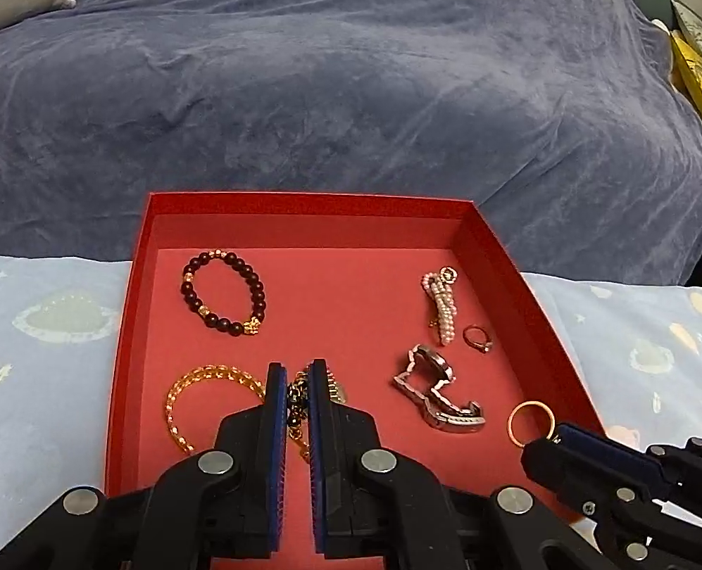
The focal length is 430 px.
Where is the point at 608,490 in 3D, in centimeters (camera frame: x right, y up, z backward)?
(9.1, -7.0, -12.0)

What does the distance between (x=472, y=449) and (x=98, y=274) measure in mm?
266

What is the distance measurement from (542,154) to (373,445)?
812mm

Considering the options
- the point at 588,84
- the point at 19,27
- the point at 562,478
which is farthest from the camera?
the point at 588,84

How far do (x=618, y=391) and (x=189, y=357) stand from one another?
11.91 inches

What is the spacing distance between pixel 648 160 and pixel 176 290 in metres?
1.008

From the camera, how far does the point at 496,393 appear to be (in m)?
0.265

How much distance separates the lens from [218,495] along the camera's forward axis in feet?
0.237

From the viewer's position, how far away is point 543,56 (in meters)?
0.921

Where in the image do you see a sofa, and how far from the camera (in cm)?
[298,64], 63.8 cm

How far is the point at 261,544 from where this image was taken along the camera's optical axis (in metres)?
0.065

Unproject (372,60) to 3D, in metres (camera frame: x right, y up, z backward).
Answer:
(0.044, 0.383, -0.679)

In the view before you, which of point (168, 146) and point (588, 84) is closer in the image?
point (168, 146)

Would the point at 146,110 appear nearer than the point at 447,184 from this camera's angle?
Yes

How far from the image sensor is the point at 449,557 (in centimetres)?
5.7

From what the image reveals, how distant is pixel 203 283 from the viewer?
0.912ft

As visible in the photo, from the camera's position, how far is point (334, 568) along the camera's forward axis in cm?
17.4

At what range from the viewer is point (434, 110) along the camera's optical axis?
686 mm
